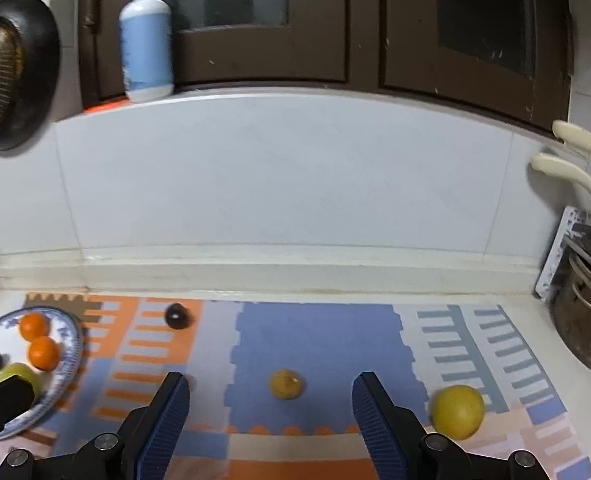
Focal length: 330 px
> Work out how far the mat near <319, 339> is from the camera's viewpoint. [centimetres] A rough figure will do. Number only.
34
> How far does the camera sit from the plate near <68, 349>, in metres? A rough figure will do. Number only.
0.28
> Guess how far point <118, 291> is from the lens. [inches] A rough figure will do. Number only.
16
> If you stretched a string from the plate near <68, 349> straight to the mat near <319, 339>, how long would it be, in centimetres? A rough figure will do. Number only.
28
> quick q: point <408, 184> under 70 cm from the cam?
Yes
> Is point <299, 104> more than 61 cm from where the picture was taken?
No
